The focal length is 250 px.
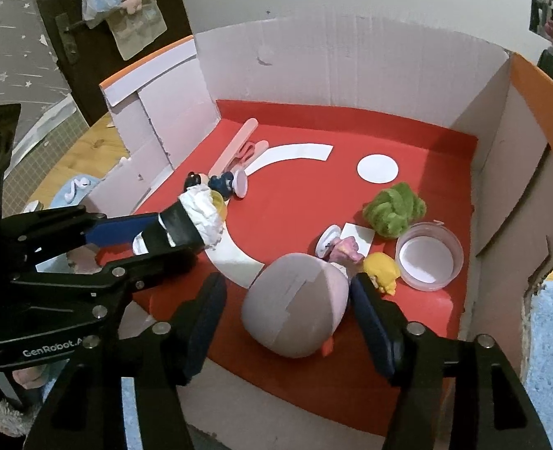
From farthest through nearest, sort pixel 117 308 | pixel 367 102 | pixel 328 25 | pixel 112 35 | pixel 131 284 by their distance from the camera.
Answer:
pixel 112 35, pixel 367 102, pixel 328 25, pixel 131 284, pixel 117 308

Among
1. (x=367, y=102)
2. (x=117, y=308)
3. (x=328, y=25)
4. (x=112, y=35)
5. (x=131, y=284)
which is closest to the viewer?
(x=117, y=308)

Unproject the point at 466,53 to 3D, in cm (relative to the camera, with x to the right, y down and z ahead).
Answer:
(12.4, -11.1, 10.2)

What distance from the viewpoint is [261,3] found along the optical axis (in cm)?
88.1

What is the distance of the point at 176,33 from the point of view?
41.54 inches

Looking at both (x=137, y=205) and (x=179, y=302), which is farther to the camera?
(x=137, y=205)

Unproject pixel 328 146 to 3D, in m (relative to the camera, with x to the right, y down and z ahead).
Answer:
(0.044, -0.067, 0.207)

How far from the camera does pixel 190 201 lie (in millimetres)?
152

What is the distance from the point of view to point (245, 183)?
0.19 m

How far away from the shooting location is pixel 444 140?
16.1 centimetres

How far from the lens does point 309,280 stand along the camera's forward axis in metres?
0.11

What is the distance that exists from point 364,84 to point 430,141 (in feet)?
0.23

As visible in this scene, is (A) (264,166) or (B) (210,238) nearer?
(B) (210,238)

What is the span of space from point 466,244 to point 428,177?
0.198ft

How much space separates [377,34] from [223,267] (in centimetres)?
19.2

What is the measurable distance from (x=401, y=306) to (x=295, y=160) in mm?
139

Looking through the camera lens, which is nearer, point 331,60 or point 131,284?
point 131,284

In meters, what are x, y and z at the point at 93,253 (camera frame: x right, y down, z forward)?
(-0.153, 0.026, 0.172)

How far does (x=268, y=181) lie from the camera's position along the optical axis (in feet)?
0.65

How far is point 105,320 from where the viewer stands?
0.257ft

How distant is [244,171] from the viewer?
0.19 metres
